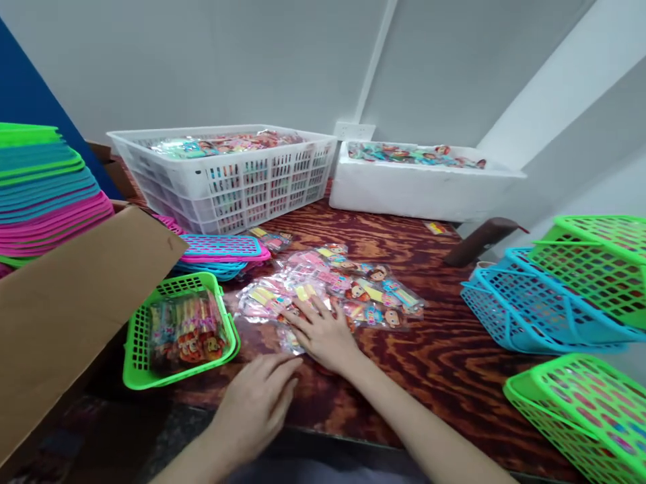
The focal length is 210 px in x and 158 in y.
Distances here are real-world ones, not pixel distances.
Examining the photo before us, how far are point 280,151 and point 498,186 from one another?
0.69 meters

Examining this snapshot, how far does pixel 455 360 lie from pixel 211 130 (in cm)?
115.0

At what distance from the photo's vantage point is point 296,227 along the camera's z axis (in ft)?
2.38

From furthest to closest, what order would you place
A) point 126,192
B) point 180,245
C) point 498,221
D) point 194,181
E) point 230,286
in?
point 126,192 > point 498,221 > point 230,286 > point 194,181 > point 180,245

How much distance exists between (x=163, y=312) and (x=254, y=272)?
0.22 m

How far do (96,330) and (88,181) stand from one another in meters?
0.25

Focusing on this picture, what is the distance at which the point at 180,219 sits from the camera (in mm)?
562

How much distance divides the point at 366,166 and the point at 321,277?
50.2cm

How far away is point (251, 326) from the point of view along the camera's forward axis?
0.40 m

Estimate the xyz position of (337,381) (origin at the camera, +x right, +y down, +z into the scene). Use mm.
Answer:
(22, 312, 361)

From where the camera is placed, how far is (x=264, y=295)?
44.5 centimetres

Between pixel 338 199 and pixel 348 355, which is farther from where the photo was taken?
pixel 338 199

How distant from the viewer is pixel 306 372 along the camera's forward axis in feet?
1.18

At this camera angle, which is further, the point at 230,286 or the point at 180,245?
the point at 230,286

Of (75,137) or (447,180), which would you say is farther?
(447,180)

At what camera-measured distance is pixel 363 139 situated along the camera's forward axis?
38.54 inches

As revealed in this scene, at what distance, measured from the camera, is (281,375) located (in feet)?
0.86

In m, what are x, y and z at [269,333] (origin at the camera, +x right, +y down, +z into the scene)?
(-0.106, 0.238, 0.398)

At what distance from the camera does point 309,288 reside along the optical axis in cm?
46.9

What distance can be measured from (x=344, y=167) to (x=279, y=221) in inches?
12.74

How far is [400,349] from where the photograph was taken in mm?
433

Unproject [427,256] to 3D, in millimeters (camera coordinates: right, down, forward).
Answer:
(310, 60, 707)

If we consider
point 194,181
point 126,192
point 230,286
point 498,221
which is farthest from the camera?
point 126,192
